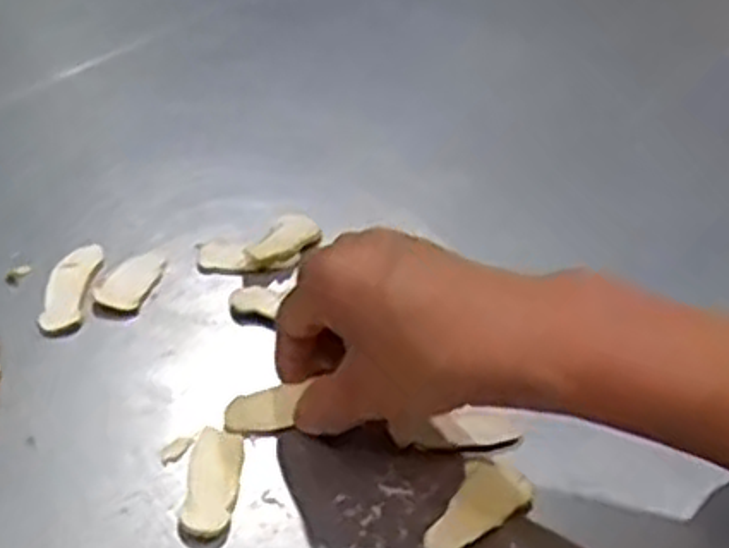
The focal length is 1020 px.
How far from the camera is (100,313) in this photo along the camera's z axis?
46.9 centimetres

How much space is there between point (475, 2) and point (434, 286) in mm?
434

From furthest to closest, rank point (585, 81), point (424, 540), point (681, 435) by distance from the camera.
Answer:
1. point (585, 81)
2. point (424, 540)
3. point (681, 435)

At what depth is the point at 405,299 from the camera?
14.21 inches

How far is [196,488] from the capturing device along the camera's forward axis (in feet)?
1.318

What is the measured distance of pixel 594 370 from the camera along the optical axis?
33.5 centimetres

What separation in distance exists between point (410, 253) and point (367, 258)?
0.017 meters

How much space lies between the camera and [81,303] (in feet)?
1.541

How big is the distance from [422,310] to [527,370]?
1.64 inches

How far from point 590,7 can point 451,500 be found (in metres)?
0.465

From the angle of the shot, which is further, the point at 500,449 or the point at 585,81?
the point at 585,81

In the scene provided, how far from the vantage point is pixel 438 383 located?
36.1 cm

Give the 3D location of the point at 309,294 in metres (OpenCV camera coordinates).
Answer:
(-0.021, 0.008, 0.388)

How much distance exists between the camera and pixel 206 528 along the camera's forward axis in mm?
389

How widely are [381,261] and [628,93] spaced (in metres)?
0.405

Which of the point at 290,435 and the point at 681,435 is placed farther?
the point at 290,435

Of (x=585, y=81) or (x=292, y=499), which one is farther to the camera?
(x=585, y=81)

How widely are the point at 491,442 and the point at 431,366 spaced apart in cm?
8.9

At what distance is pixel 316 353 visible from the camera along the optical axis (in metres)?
0.427

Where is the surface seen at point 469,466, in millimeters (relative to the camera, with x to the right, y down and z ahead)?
(42, 78, 421)

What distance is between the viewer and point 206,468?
16.16 inches

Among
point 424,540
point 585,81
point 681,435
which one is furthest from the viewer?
point 585,81

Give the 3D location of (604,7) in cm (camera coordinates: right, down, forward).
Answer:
(17.5, -19.4, 75.3)
